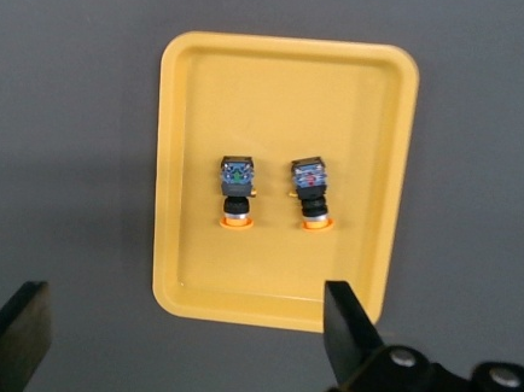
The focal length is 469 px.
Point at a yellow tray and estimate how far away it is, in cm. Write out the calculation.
Position in the image: (278, 95)
Edges: (270, 326), (292, 38)
Size in pixels = sqrt((292 - 270)^2 + (326 - 38)^2) = 289 px
Physical size ≈ 33.5 cm
Depth = focal length * physical size / size in pixels = 469 * 33.5 / 289 = 54.4 cm
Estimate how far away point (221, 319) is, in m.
0.559
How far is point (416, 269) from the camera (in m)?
0.546
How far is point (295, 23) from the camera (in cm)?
50.1
